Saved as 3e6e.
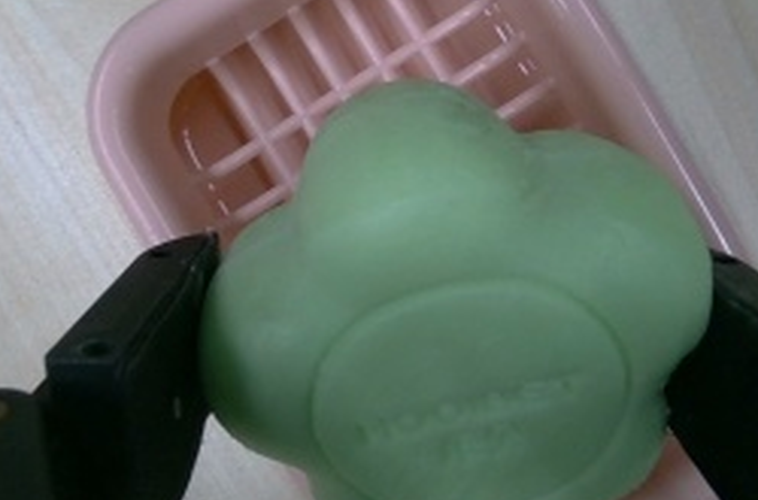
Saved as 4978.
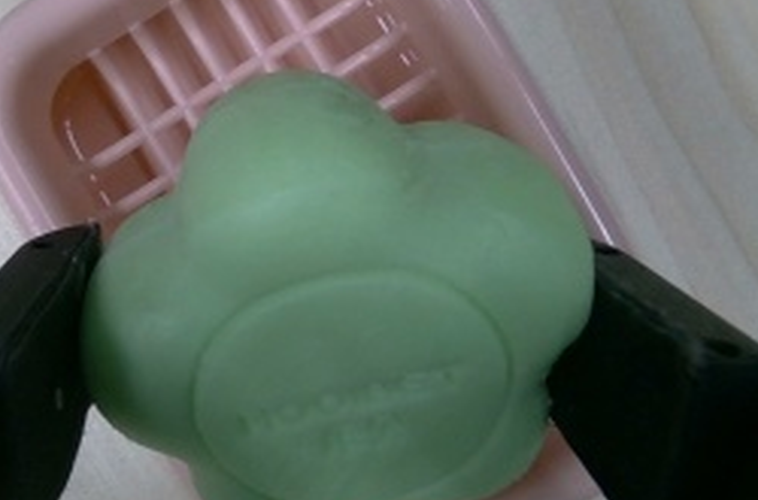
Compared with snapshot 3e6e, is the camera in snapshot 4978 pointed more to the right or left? right
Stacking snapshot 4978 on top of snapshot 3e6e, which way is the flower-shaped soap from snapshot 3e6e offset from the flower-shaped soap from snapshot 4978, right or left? right
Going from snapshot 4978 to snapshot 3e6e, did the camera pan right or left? left
